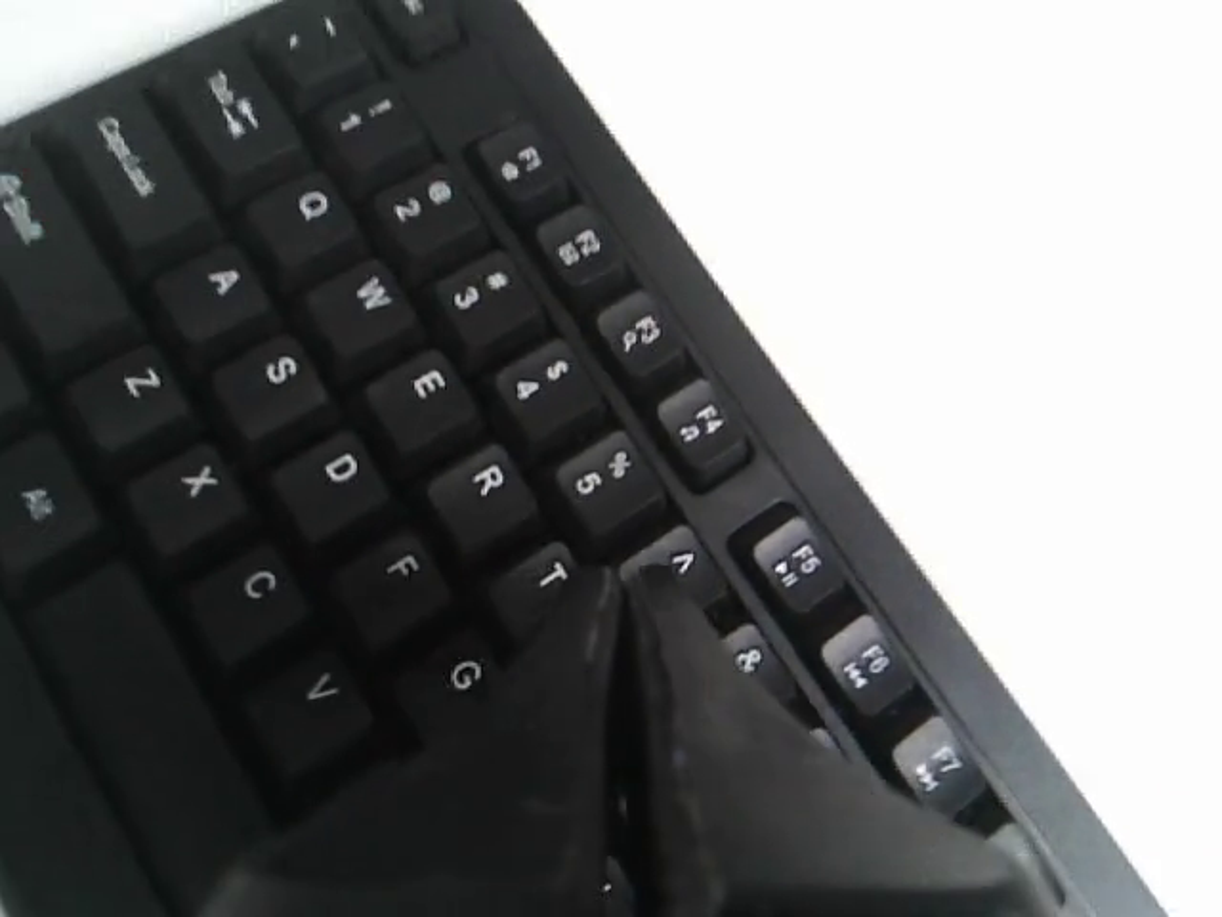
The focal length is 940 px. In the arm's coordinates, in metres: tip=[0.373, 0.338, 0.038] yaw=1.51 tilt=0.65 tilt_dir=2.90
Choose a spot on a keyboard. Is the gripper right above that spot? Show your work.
Keyboard: pixel (371, 354)
Where the gripper would land: (588, 685)
Gap right in the image ~ -0.037 m
Gap up in the image ~ 0.054 m
Image right, in the arm's axes = (cos(yaw), sin(yaw)) = (cos(1.51), sin(1.51)) = (0.061, 0.998)
Image up, in the arm's axes = (-sin(yaw), cos(yaw)) = (-0.998, 0.061)
Move = gap right * image right + gap up * image up = -0.037 * (0.061, 0.998) + 0.054 * (-0.998, 0.061) = (-0.056, -0.034) m
New position = tip + move = (0.373, 0.338) + (-0.056, -0.034) = (0.317, 0.304) m
Length of the move = sqrt((-0.056)**2 + (-0.034)**2) = 0.066 m
Lined up (within 0.02 m)? 0.066 >= 0.02, so no
